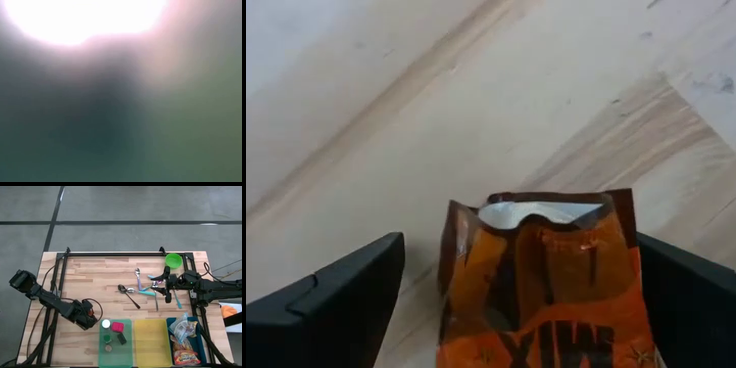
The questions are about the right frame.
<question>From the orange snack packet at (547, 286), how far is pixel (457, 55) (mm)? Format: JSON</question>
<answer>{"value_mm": 84}</answer>
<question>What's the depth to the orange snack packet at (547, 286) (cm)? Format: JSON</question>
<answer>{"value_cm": 7.8}</answer>
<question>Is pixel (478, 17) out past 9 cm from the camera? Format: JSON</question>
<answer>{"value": true}</answer>
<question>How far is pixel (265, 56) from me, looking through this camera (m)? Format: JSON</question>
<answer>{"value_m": 0.115}</answer>
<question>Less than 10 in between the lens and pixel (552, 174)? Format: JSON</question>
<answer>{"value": true}</answer>
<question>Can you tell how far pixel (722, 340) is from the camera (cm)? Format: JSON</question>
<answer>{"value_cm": 6.8}</answer>
